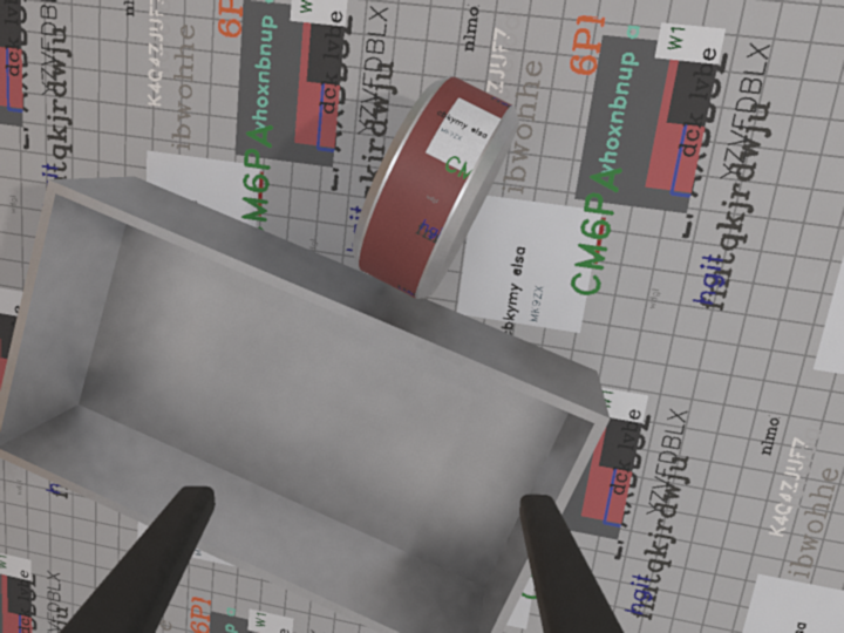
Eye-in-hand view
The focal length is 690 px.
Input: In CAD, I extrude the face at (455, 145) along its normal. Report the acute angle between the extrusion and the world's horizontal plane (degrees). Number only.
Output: 60
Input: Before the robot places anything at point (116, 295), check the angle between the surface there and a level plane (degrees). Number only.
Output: 0
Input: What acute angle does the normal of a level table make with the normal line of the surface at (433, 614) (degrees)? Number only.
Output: 90
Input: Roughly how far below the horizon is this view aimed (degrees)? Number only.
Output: 74
